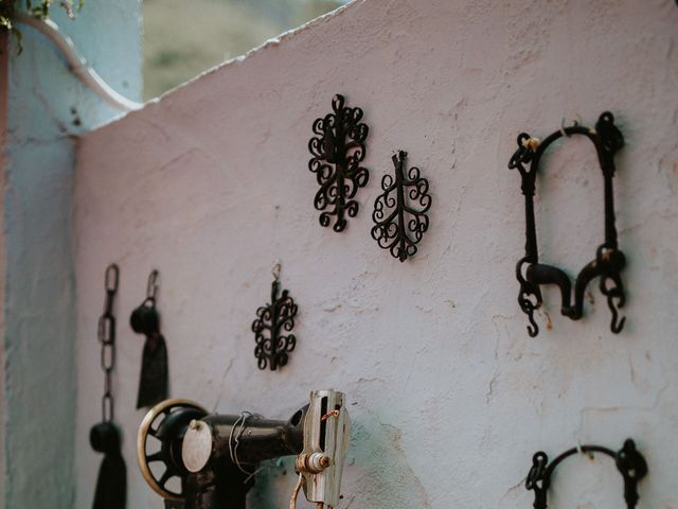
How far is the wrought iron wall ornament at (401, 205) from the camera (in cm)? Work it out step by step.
Endpoints: (406, 152), (377, 245)
Real size ≈ 25.2 cm
Size in the image = √((406 - 377)² + (245 - 152)²) = 97 px
Focal length ≈ 810 px
Distance = focal length · real size / size in the image = 810 · 25.2 / 97 = 210.4 cm
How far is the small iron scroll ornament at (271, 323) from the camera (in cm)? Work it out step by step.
Endpoints: (278, 262), (271, 371)
Real size ≈ 32.6 cm
Size in the image = √((278 - 271)² + (371 - 262)²) = 109 px
Distance = focal length · real size / size in the image = 810 · 32.6 / 109 = 242.3 cm
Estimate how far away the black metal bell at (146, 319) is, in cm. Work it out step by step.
Endpoints: (148, 298), (148, 336)
Real size ≈ 13.7 cm
Size in the image = 336 - 298 = 38 px
Distance = focal length · real size / size in the image = 810 · 13.7 / 38 = 292.0 cm
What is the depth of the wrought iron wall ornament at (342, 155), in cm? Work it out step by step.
Endpoints: (337, 94), (340, 232)
Real size ≈ 39.1 cm
Size in the image = √((340 - 337)² + (232 - 94)²) = 138 px
Distance = focal length · real size / size in the image = 810 · 39.1 / 138 = 229.5 cm
